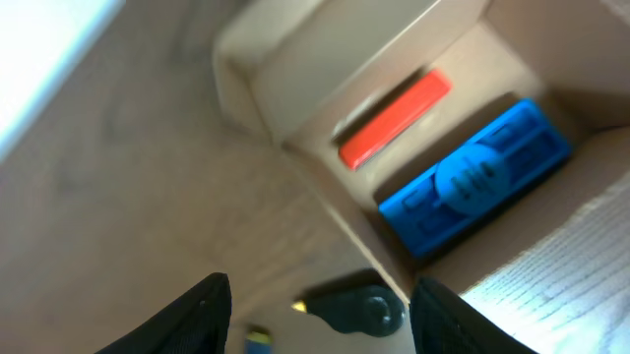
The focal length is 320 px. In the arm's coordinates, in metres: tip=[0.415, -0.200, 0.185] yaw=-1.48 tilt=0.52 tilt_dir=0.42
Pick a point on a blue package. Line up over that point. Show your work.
Blue package: at (517, 147)
Going straight down, the gripper lands at: (353, 228)
Offset right in the picture ≈ 0.122 m
Offset up in the picture ≈ 0.062 m
Picture right, in the arm's axes = (cos(yaw), sin(yaw)) = (cos(-1.48), sin(-1.48)) = (0.091, -0.996)
Picture up, in the arm's axes = (-sin(yaw), cos(yaw)) = (0.996, 0.091)
Move = offset right · picture right + offset up · picture up = 0.122 · (0.091, -0.996) + 0.062 · (0.996, 0.091) = (0.073, -0.116) m
New position = tip + move = (0.415, -0.200) + (0.073, -0.116) = (0.488, -0.316) m
Distance to move = √(0.073² + (-0.116)²) = 0.137 m
Lined up before the move (within 0.02 m)? 0.137 ≥ 0.02, so no
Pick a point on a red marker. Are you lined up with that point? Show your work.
Red marker: at (420, 97)
Going straight down, the gripper lands at: (353, 228)
Offset right in the picture ≈ 0.051 m
Offset up in the picture ≈ 0.100 m
Picture right, in the arm's axes = (cos(yaw), sin(yaw)) = (cos(-1.48), sin(-1.48)) = (0.091, -0.996)
Picture up, in the arm's axes = (-sin(yaw), cos(yaw)) = (0.996, 0.091)
Move = offset right · picture right + offset up · picture up = 0.051 · (0.091, -0.996) + 0.100 · (0.996, 0.091) = (0.104, -0.042) m
New position = tip + move = (0.415, -0.200) + (0.104, -0.042) = (0.519, -0.242) m
Distance to move = √(0.104² + (-0.042)²) = 0.112 m
Lined up (within 0.02 m)? 0.112 ≥ 0.02, so no
